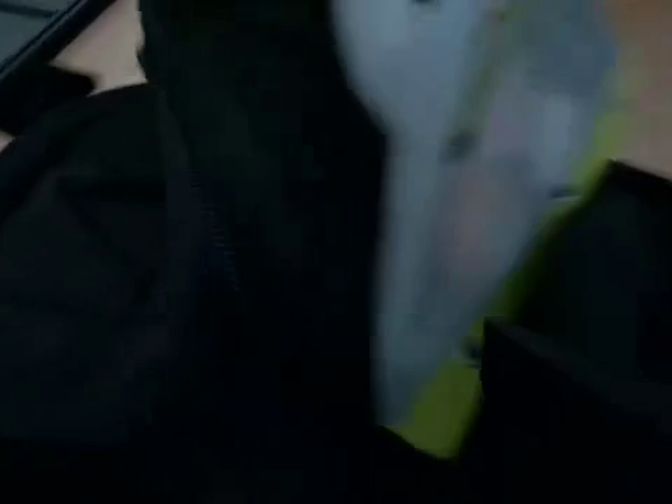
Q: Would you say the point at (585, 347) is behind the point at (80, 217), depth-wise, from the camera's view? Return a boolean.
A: false
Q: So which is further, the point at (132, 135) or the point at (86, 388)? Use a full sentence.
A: Of the point at (132, 135) and the point at (86, 388), the more remote from the camera is the point at (132, 135).
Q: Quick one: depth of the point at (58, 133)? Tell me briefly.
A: Measured from the camera, the point at (58, 133) is 272mm away.
